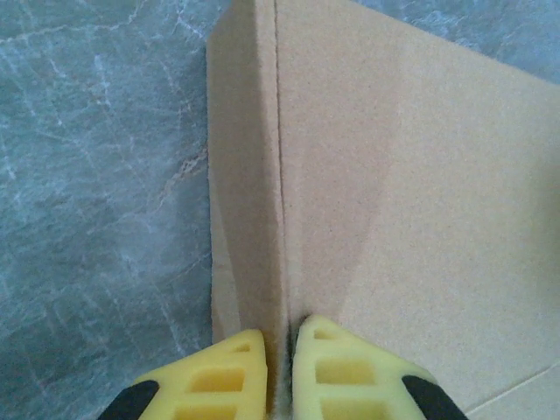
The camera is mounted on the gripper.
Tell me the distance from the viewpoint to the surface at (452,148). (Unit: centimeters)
The range from the camera to the surface at (452,148) is 12.9 cm.
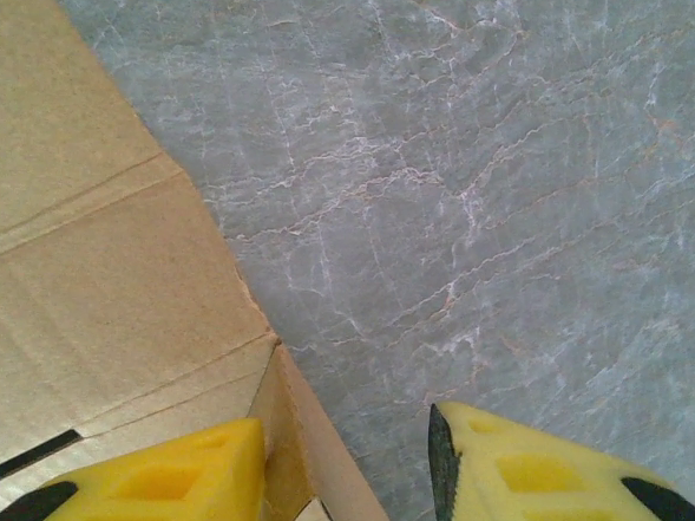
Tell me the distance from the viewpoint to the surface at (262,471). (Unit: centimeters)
The range from the camera to the surface at (262,471) is 9.1 cm.
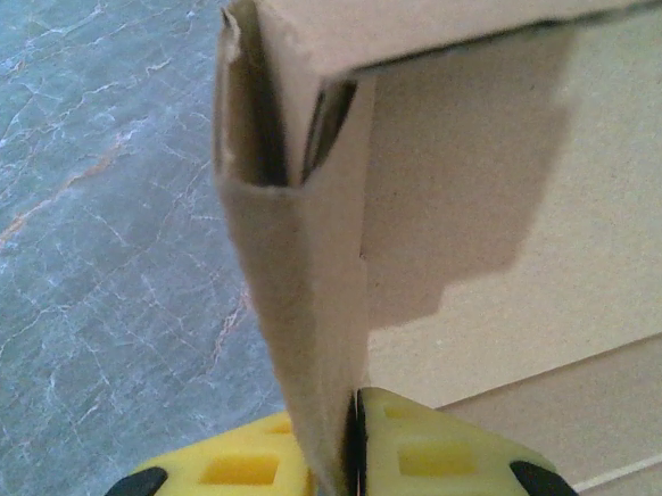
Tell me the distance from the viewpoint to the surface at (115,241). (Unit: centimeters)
The range from the camera to the surface at (115,241) is 19.0 cm.
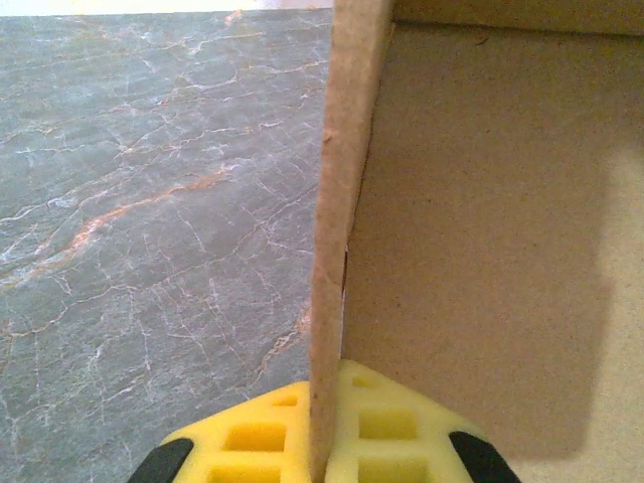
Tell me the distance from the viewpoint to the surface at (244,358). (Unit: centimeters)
The range from the camera to the surface at (244,358) is 14.8 cm.
